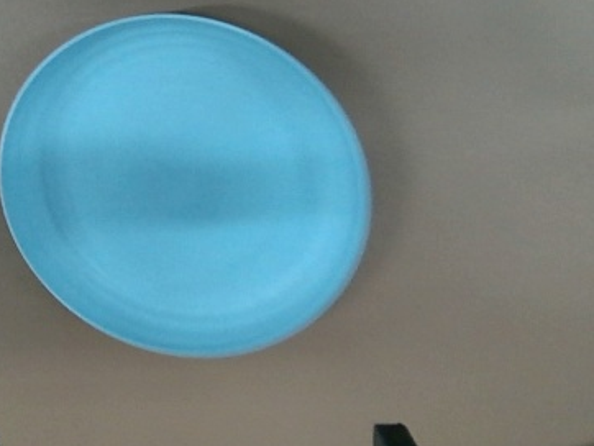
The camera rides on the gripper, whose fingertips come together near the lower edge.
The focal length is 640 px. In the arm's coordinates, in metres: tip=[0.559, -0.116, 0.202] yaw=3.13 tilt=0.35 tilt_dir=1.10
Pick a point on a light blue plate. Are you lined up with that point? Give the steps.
Light blue plate: pixel (184, 176)
Spot straight below the gripper: (266, 155)
Gap right in the picture ≈ -0.047 m
Gap up in the picture ≈ -0.015 m
Picture right, in the arm's axes = (cos(yaw), sin(yaw)) = (cos(3.13), sin(3.13)) = (-1.000, 0.012)
Picture up, in the arm's axes = (-sin(yaw), cos(yaw)) = (-0.012, -1.000)
Move = gap right × picture right + gap up × picture up = -0.047 × (-1.000, 0.012) + (-0.015) × (-0.012, -1.000) = (0.047, 0.014) m
Goal = tip + move = (0.559, -0.116) + (0.047, 0.014) = (0.606, -0.102) m
Length of the move = √(0.047² + 0.014²) = 0.049 m
Lined up (within 0.02 m)? 0.049 ≥ 0.02, so no
